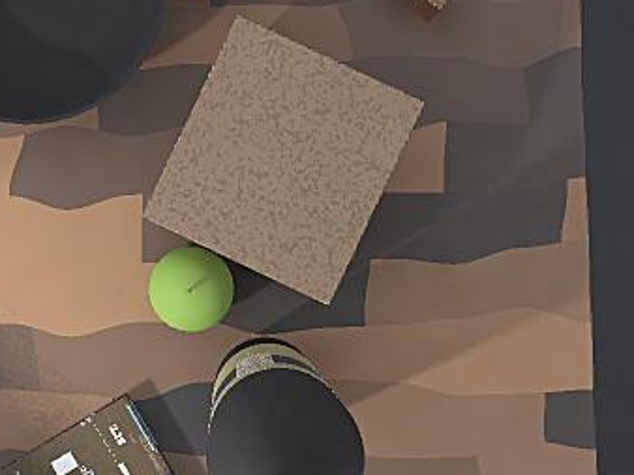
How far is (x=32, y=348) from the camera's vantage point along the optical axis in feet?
1.64

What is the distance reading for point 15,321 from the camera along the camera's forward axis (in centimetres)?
50.0

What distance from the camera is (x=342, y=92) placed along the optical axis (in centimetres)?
43.8

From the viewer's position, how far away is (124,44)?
1.642ft

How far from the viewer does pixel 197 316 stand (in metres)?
0.47

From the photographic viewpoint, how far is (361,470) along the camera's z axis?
0.34 meters

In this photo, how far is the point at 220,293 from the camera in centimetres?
47.2

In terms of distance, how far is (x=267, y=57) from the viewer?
43.3cm

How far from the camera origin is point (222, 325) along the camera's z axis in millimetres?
520
